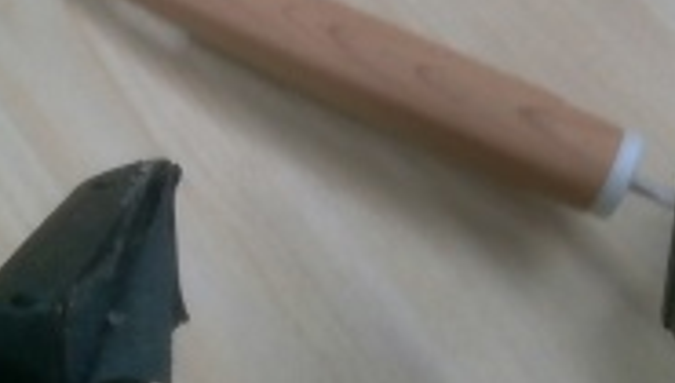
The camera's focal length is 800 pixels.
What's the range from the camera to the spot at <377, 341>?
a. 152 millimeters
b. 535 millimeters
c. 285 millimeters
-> a
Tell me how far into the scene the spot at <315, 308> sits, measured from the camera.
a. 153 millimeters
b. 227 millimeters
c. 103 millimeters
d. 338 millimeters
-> a
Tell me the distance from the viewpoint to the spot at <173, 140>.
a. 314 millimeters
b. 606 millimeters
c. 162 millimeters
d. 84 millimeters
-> c
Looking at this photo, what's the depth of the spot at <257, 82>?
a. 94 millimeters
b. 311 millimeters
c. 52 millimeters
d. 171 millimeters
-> d
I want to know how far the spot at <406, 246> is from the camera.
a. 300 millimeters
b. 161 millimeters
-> b
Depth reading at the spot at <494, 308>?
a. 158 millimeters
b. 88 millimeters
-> a
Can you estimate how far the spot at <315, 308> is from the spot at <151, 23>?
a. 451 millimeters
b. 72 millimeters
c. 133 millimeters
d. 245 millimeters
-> b
